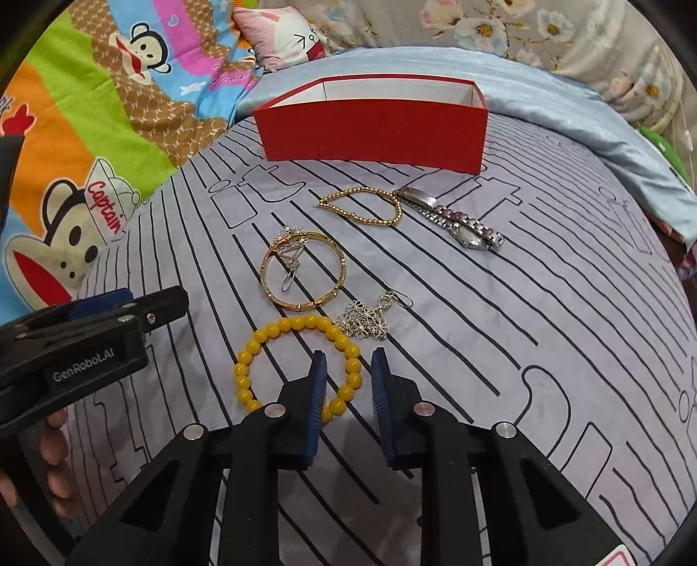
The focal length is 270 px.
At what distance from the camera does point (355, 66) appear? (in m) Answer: Point (355, 66) sits 0.524 m from the camera.
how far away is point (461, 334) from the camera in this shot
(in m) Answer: Judging by eye, point (461, 334) is 0.130 m from the camera.
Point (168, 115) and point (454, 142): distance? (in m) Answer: A string stretched from point (168, 115) to point (454, 142) would measure 0.510 m.
